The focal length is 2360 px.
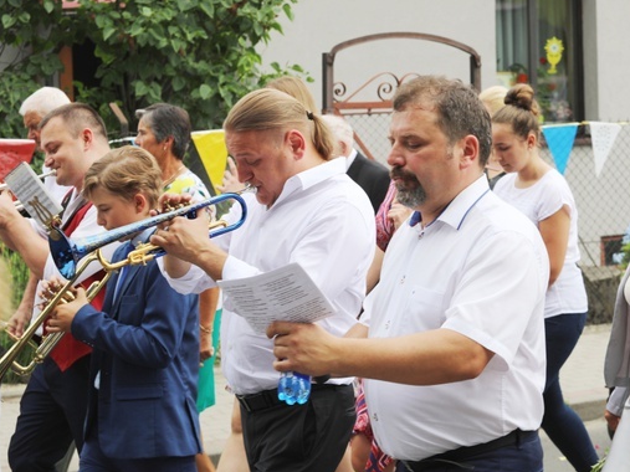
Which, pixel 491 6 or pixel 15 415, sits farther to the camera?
pixel 491 6

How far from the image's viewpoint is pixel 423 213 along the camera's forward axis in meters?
6.54

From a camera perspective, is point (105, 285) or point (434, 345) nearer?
point (434, 345)

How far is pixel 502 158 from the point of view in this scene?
11846 mm

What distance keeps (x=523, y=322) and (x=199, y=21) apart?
488 inches

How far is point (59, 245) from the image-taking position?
754 cm

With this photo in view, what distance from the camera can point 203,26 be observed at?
18.3 metres

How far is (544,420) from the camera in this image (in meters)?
11.3

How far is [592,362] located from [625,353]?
9358mm

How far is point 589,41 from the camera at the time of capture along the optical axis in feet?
79.3

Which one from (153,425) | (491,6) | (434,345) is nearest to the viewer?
(434,345)

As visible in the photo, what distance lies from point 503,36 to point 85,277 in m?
15.4

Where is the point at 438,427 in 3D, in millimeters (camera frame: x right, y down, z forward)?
(325, 508, 6244)

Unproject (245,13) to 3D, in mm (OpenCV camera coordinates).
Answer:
(-532, -1705, 18030)

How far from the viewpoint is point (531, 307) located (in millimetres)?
6095

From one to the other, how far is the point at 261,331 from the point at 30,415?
354cm

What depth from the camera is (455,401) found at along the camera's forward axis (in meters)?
6.19

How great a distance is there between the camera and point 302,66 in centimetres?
2172

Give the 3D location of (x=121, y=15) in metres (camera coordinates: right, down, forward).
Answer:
(-1.47, -1.67, 17.86)

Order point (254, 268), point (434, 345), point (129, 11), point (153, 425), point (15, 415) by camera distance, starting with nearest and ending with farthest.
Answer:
point (434, 345)
point (254, 268)
point (153, 425)
point (15, 415)
point (129, 11)

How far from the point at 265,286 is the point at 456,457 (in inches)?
35.9

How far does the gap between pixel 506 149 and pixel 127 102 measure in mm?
7840
